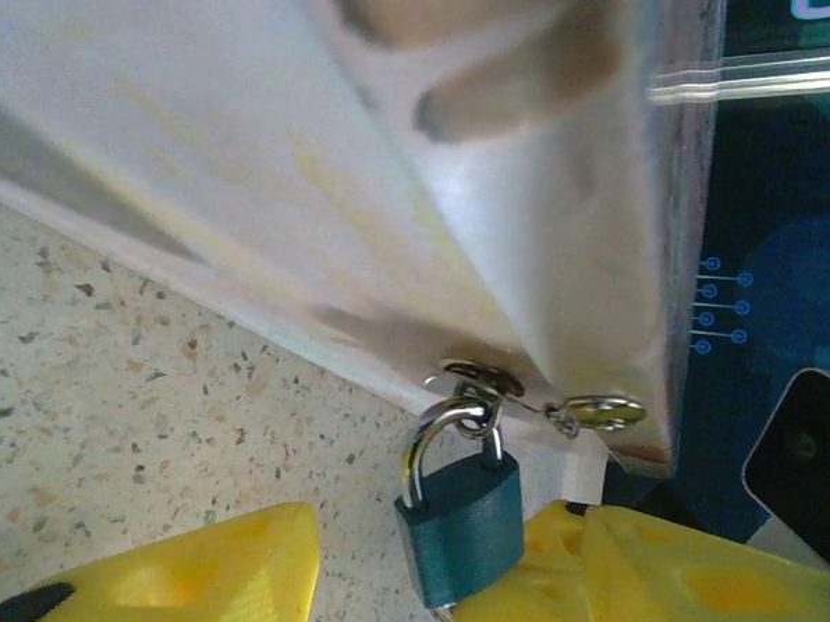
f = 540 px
> Horizontal and vertical move so the jaws point at the padlock?
0.2 cm to the right; 0.1 cm up
> Please tell me the depth of the padlock as seen from the camera.
(1) 9.6 cm
(2) 16.7 cm
1
